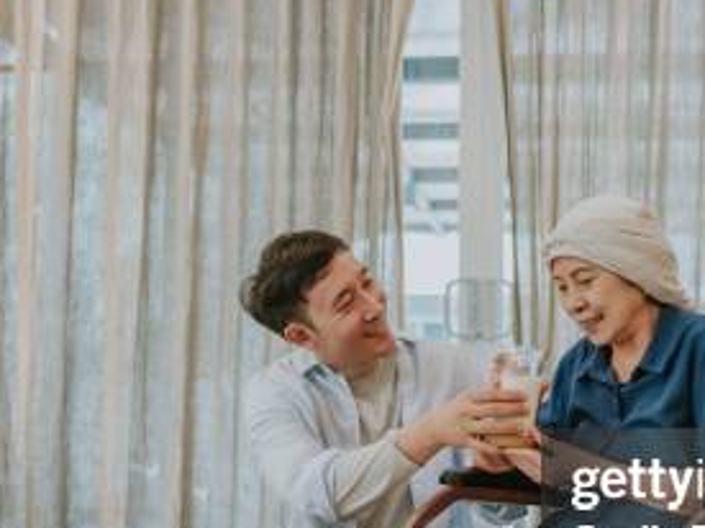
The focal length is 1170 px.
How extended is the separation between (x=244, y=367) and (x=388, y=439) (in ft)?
4.28

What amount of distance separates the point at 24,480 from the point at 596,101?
1.84 m

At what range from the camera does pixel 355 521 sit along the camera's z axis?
2.06m

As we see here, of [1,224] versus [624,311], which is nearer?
[624,311]

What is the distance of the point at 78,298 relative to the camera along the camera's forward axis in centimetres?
324

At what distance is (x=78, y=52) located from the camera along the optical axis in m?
3.29

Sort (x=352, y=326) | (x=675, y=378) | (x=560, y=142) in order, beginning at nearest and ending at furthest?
(x=675, y=378) < (x=352, y=326) < (x=560, y=142)

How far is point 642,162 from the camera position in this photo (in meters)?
2.97

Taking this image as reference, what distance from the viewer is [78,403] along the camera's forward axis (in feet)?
10.6

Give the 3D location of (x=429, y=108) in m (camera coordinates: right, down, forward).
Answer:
(0.21, -0.42, 3.22)

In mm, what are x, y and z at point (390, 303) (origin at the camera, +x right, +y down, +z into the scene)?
(102, 105, 3062)

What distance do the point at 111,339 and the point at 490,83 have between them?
48.6 inches

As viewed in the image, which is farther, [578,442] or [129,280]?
[129,280]

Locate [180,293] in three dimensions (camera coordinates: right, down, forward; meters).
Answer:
(-0.46, 0.08, 3.13)

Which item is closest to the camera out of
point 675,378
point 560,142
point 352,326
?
point 675,378

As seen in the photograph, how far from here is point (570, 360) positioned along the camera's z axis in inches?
74.2

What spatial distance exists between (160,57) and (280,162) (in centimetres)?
47

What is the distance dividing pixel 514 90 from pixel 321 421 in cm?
126

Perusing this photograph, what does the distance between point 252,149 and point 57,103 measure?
0.56 metres

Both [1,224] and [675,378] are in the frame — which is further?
[1,224]

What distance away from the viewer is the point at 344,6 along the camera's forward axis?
311cm

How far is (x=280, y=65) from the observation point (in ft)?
10.3

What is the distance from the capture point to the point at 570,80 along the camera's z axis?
9.89 ft
